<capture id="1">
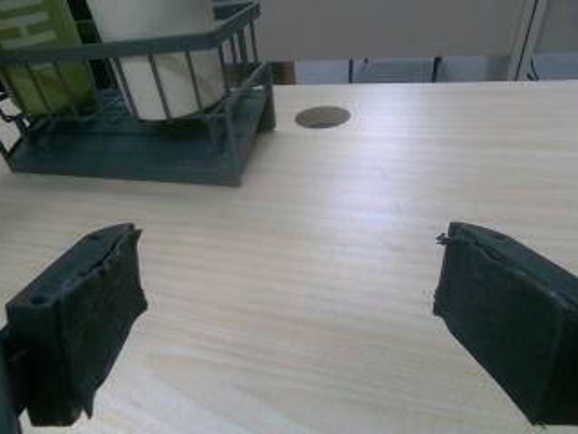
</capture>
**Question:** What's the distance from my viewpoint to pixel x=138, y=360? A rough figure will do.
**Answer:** Approximately 0.17 meters.

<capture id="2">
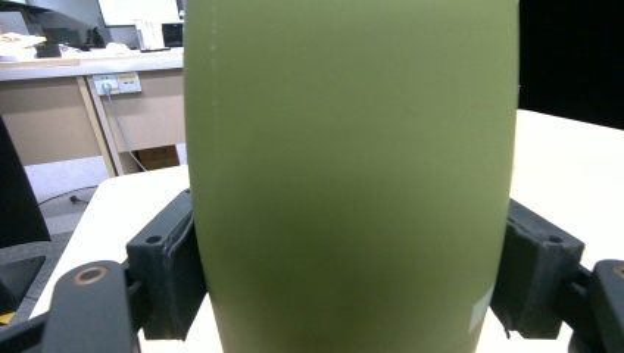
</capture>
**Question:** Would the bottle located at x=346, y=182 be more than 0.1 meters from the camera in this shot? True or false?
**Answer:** False.

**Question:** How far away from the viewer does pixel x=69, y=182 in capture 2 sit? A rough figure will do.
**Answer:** Approximately 1.96 meters.

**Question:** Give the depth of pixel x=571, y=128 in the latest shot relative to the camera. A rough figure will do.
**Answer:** Approximately 0.57 meters.

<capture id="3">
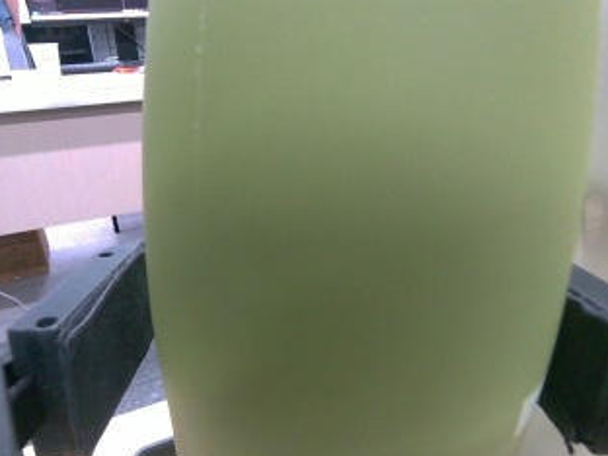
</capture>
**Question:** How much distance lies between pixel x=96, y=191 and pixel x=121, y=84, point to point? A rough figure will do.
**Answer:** Approximately 0.34 meters.

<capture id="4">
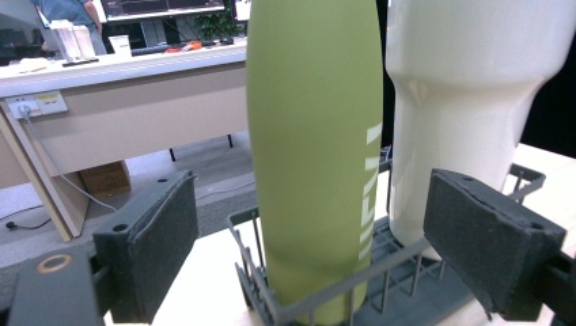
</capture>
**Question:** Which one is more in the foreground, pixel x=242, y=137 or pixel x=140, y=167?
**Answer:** Pixel x=140, y=167.

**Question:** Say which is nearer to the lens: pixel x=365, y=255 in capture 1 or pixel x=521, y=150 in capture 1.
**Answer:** Pixel x=365, y=255 in capture 1.

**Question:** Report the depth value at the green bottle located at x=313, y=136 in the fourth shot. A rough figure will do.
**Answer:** Approximately 0.13 meters.

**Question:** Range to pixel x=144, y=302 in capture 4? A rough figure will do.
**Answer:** Approximately 0.07 meters.

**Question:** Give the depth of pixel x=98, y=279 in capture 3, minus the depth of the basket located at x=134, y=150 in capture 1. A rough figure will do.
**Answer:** -0.23 meters.

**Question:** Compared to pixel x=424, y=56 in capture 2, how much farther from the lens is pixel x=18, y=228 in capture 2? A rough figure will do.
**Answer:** Approximately 1.20 meters.

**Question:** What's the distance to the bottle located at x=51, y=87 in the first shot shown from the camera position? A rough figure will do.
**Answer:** Approximately 0.30 meters.

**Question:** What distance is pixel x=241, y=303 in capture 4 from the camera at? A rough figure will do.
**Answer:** Approximately 0.27 meters.

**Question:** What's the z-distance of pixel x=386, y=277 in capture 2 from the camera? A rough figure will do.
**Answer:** Approximately 0.06 meters.

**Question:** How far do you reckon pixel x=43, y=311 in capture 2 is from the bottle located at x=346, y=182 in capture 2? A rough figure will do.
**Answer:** Approximately 0.29 meters.

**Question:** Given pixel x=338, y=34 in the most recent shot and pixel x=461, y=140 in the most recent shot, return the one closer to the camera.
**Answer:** Pixel x=338, y=34 in the most recent shot.

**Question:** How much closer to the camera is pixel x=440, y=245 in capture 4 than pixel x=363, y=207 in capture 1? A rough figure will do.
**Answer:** 0.16 meters.

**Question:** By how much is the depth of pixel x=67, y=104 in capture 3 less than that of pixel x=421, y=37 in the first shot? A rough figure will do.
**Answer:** 0.28 meters.

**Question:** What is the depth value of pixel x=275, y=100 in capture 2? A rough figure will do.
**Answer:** Approximately 0.05 meters.

